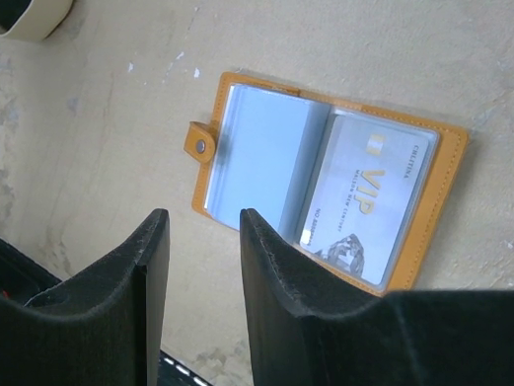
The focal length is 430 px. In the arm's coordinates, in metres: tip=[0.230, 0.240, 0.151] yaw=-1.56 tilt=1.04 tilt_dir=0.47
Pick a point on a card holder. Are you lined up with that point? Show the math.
Card holder: at (413, 256)
Where the gripper would land, going straight down: (335, 197)
Offset right in the picture ~ 0.043 m
Offset up in the picture ~ -0.029 m
Picture right, in the arm's axes = (cos(yaw), sin(yaw)) = (cos(-1.56), sin(-1.56)) = (0.011, -1.000)
Picture up, in the arm's axes = (-sin(yaw), cos(yaw)) = (1.000, 0.011)
Move = offset right * picture right + offset up * picture up = 0.043 * (0.011, -1.000) + (-0.029) * (1.000, 0.011) = (-0.029, -0.043) m
New position = tip + move = (0.230, 0.240) + (-0.029, -0.043) = (0.201, 0.197) m
Length of the move = sqrt((-0.029)**2 + (-0.043)**2) = 0.052 m
Lined up (within 0.02 m)? 0.052 >= 0.02, so no
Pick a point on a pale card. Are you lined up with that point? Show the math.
Pale card: at (365, 200)
Where the gripper would land, going straight down: (335, 197)
Offset right in the picture ~ 0.017 m
Offset up in the picture ~ -0.001 m
Picture right, in the arm's axes = (cos(yaw), sin(yaw)) = (cos(-1.56), sin(-1.56)) = (0.011, -1.000)
Picture up, in the arm's axes = (-sin(yaw), cos(yaw)) = (1.000, 0.011)
Move = offset right * picture right + offset up * picture up = 0.017 * (0.011, -1.000) + (-0.001) * (1.000, 0.011) = (-0.001, -0.017) m
New position = tip + move = (0.230, 0.240) + (-0.001, -0.017) = (0.229, 0.223) m
Length of the move = sqrt((-0.001)**2 + (-0.017)**2) = 0.017 m
Lined up (within 0.02 m)? 0.017 < 0.02, so yes
